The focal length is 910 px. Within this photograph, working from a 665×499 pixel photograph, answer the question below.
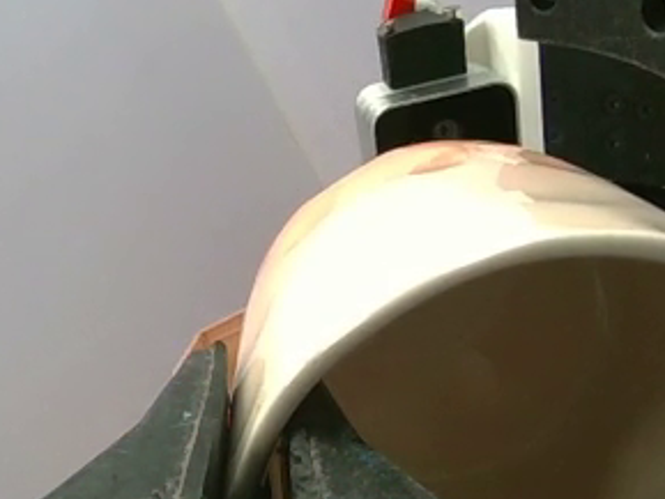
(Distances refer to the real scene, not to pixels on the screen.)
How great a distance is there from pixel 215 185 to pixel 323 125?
0.124m

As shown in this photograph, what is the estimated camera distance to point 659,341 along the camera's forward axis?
162 mm

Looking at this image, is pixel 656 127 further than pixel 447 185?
Yes

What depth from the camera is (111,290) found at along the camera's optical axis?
2.456ft

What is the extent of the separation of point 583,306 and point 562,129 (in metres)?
0.069

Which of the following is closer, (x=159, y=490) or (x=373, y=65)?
(x=159, y=490)

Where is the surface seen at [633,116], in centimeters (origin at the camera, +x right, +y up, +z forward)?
(7.1, 3.1, 21.8)

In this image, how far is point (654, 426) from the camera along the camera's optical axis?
166 mm

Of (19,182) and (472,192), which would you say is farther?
(19,182)

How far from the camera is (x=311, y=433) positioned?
0.110 m

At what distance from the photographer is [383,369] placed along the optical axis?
0.188 m

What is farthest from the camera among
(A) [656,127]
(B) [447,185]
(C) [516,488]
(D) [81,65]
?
(D) [81,65]

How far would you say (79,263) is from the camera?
73.3 centimetres

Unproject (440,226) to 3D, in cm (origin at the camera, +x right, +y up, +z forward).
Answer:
(1.4, 0.3, 12.0)

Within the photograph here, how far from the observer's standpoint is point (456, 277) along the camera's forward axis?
0.104 meters

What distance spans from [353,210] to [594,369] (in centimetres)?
6.5

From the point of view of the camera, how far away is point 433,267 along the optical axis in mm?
107

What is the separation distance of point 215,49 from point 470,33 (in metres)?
0.637

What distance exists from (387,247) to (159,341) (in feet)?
2.196

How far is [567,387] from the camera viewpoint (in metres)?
0.184

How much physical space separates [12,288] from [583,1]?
0.585 meters

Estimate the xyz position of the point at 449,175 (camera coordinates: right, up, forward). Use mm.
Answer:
(18, 11, 144)

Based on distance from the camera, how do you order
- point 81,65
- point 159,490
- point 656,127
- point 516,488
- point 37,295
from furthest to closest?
point 81,65, point 37,295, point 656,127, point 516,488, point 159,490
